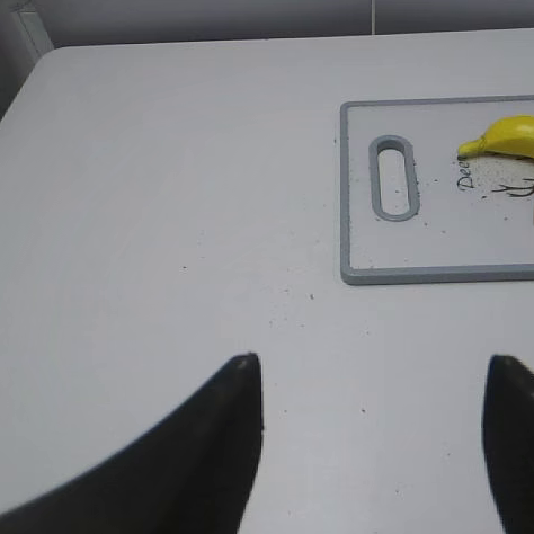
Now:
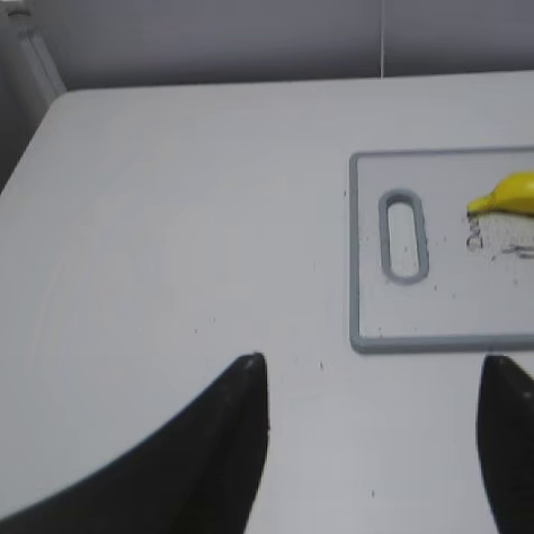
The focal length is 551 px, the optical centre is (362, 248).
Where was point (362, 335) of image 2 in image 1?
[352, 266]
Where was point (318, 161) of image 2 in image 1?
[309, 111]
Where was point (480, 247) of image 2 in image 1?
[470, 187]
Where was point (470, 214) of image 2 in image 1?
[460, 157]
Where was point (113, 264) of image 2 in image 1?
[102, 205]
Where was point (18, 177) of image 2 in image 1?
[7, 127]
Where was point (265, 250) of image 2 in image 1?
[255, 192]
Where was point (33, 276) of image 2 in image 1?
[21, 217]
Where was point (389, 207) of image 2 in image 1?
[379, 154]
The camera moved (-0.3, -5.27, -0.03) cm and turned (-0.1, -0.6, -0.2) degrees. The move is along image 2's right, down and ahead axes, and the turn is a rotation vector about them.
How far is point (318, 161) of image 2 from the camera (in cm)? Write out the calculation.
In image 1: (309, 111)
Lens distortion: small
With the camera's turn undone = (309, 111) rotated by (0.1, 0.6, 0.2) degrees = (315, 110)
Parallax in y = 110 - 161 = -51 px
Pixels from centre = 110 - 248 = -138 px
Depth = (focal length * move down - pixels from centre * move ahead) / parallax = (551 * (-5.27) - (-138) * (-0.03)) / (-51) = (-2903.77 - 4.14) / (-51) = -2907.91 / (-51) = 57.0 cm
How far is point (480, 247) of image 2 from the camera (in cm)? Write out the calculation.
In image 1: (470, 187)
Lens distortion: small
With the camera's turn undone = (470, 187) rotated by (0.1, 0.6, 0.2) degrees = (476, 186)
Parallax in y = 186 - 247 = -61 px
Pixels from centre = 186 - 248 = -62 px
Depth = (focal length * move down - pixels from centre * move ahead) / parallax = (551 * (-5.27) - (-62) * (-0.03)) / (-61) = (-2903.77 - 1.86) / (-61) = -2905.63 / (-61) = 47.6 cm
